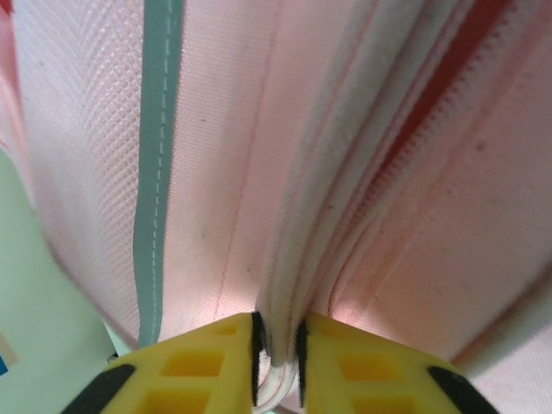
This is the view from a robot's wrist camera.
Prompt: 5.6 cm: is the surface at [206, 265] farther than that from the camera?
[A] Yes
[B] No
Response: A

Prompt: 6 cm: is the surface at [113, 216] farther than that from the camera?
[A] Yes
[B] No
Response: A

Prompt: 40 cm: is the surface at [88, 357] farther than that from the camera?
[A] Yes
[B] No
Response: A

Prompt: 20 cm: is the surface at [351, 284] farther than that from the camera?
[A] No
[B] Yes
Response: A

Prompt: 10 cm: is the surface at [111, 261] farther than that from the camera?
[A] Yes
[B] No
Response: A

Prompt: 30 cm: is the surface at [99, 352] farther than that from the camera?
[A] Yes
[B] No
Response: A

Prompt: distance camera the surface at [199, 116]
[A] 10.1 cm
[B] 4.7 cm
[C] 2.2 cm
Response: A

